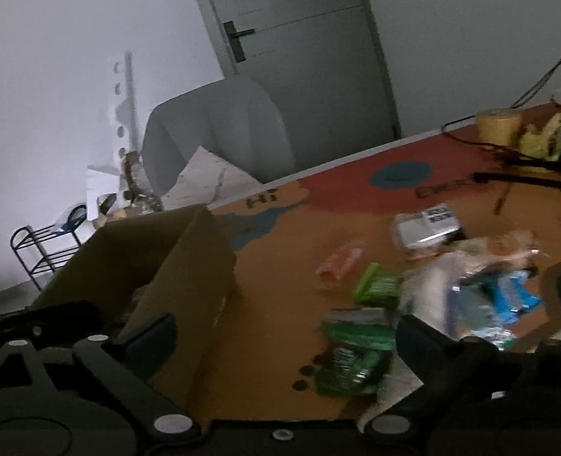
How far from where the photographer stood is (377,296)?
0.304 m

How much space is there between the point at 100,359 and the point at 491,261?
31.1cm

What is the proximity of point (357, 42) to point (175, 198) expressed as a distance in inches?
55.08

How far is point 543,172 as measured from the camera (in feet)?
1.318

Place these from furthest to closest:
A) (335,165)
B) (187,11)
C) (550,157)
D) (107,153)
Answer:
(107,153) > (187,11) > (335,165) > (550,157)

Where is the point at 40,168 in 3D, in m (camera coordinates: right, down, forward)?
(-1.480, -0.365, 1.923)

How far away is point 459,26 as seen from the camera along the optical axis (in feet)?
3.444

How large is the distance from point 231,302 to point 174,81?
1.754m

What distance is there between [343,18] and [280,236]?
1.757 meters

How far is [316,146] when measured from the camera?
6.882 feet

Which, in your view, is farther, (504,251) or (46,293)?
(46,293)

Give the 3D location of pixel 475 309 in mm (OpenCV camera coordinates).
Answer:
(146, 61, 247)

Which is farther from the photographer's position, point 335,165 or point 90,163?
point 90,163

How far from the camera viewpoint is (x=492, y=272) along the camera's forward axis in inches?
11.23

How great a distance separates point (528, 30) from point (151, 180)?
1.199 m

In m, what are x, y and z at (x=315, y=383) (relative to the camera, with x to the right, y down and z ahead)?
(0.027, 0.121, 0.272)

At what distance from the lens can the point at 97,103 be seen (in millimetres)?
1811

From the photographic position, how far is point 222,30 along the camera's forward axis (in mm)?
1737

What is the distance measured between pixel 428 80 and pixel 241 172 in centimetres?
97.4

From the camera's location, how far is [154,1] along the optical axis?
1.622 m

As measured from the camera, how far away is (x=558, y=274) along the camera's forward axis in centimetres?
26.6

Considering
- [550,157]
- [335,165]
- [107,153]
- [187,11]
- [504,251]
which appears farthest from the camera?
[107,153]

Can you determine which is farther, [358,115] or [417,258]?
[358,115]
